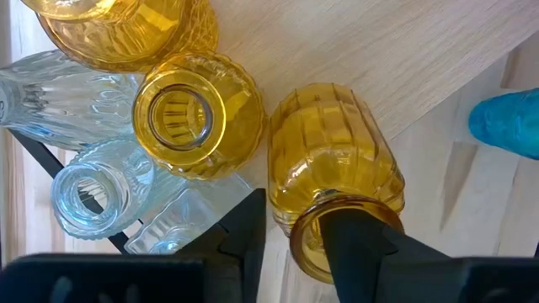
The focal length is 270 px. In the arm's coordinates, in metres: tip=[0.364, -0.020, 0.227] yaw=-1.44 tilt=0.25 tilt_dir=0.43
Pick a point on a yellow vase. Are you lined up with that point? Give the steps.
Yellow vase: at (333, 182)
Where the gripper would land: (296, 201)
Gap right in the picture ≈ 0.012 m
Gap up in the picture ≈ 0.010 m
Picture right, in the arm's axes = (cos(yaw), sin(yaw)) = (cos(-1.44), sin(-1.44)) = (0.130, -0.991)
Picture up, in the arm's axes = (-sin(yaw), cos(yaw)) = (0.991, 0.130)
Move = gap right · picture right + gap up · picture up = 0.012 · (0.130, -0.991) + 0.010 · (0.991, 0.130) = (0.011, -0.011) m
Target = tip + move = (0.364, -0.020) + (0.011, -0.011) = (0.375, -0.031) m
Distance to move = √(0.011² + (-0.011)²) = 0.016 m
Lined up (within 0.02 m)? 0.016 < 0.02, so yes
